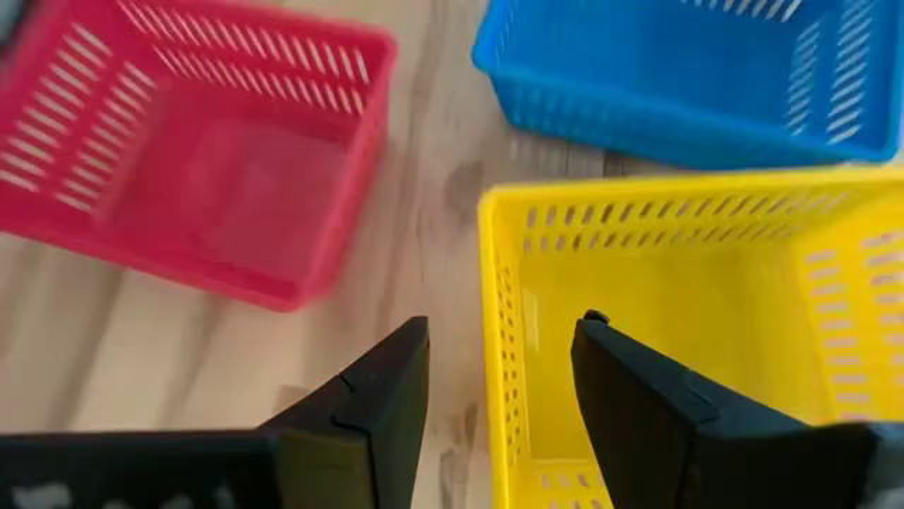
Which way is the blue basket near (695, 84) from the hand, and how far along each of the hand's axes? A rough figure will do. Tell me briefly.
Move 10 cm right, 6 cm up and 14 cm forward.
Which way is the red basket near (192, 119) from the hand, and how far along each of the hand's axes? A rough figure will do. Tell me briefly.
Move 15 cm left, 4 cm up and 15 cm forward.
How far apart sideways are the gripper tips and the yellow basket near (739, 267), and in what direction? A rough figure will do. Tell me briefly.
About 11 cm right.
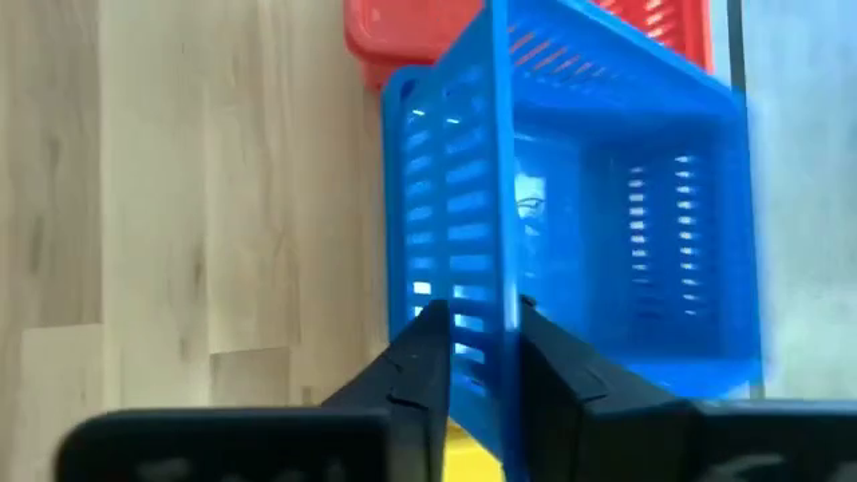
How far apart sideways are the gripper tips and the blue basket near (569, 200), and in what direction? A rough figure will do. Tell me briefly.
About 6 cm right.
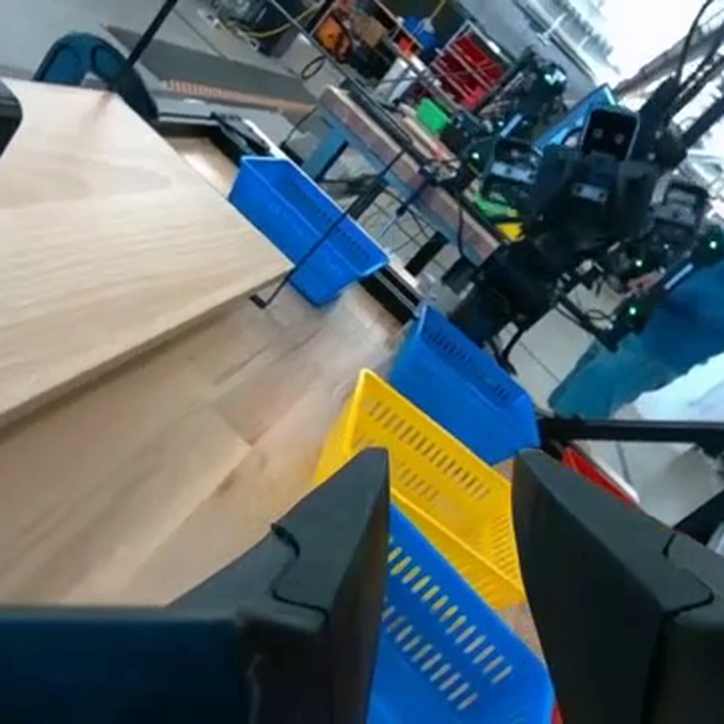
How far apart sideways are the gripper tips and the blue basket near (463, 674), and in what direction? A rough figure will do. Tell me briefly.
About 2 cm right.
